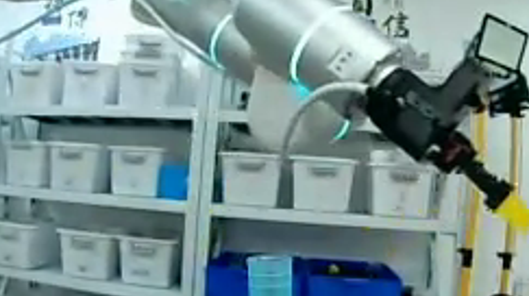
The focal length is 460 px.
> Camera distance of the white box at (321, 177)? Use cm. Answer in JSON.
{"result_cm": 198}
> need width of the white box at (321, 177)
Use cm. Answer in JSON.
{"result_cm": 25}
